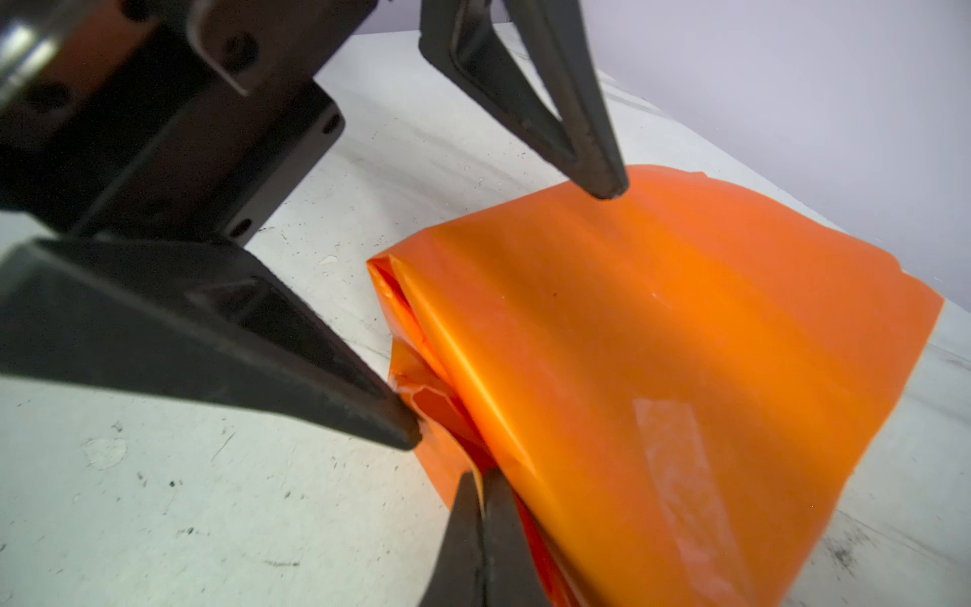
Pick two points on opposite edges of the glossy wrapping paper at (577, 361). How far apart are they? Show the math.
Actual size ≈ 15.7 cm
Endpoints: (369, 265), (843, 485)
Size in pixels = √((843 − 369)² + (485 − 265)²) = 523 px
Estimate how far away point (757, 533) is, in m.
0.09
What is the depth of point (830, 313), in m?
0.14
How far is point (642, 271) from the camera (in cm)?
13.5
